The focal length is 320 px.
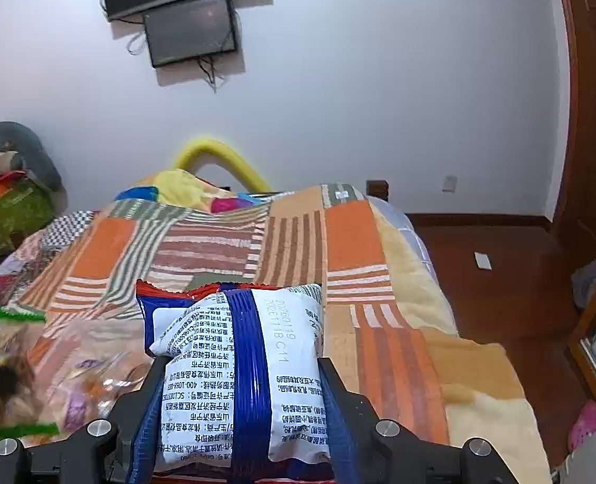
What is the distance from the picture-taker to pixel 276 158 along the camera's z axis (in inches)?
60.43

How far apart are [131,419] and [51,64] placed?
1.872m

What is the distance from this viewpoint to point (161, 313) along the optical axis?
11.6 cm

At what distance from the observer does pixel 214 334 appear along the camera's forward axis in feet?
0.324

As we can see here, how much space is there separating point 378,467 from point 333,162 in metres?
1.570

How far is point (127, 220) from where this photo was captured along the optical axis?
0.682 meters

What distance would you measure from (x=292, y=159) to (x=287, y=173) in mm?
79

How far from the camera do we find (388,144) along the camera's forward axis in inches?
59.90

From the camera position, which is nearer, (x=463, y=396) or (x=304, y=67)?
(x=463, y=396)

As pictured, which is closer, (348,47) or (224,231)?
(224,231)

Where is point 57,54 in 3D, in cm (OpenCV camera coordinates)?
(-113.0, -102.9, 111.7)

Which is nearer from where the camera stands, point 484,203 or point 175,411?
point 175,411

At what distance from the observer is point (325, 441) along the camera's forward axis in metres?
0.085

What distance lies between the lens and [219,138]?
57.55 inches

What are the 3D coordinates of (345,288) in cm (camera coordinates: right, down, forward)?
(7.2, 6.8, 47.9)

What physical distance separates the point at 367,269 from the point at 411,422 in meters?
0.317

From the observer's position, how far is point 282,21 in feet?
3.956

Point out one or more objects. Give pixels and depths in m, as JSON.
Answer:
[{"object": "screen", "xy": [192, 28], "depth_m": 1.127}]
